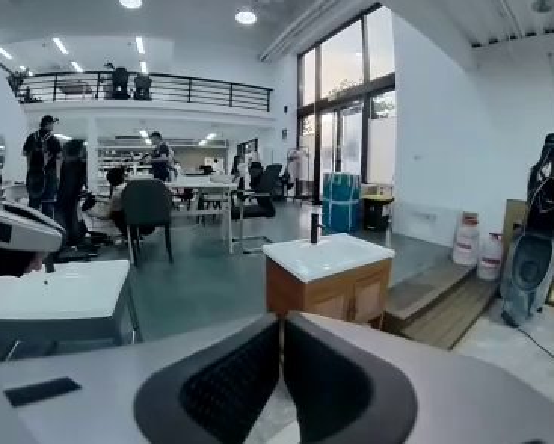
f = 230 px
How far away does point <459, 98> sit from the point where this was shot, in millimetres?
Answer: 2262 mm from the camera.
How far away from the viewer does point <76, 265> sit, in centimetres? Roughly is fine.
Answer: Roughly 83 cm from the viewpoint.
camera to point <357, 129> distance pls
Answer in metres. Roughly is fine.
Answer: Approximately 4.38 m.
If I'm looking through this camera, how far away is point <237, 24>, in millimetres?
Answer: Approximately 4903 mm.
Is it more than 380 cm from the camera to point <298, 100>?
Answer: yes
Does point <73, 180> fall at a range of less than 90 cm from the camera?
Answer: no
